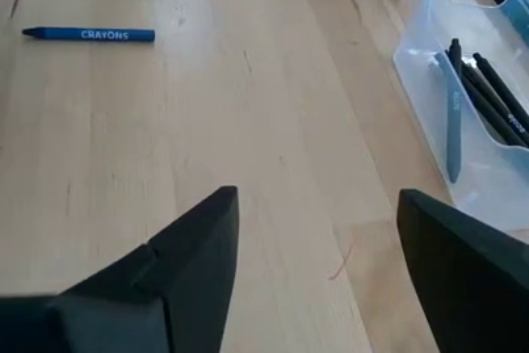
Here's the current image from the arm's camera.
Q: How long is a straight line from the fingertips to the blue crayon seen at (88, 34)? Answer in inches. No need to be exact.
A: 10 inches
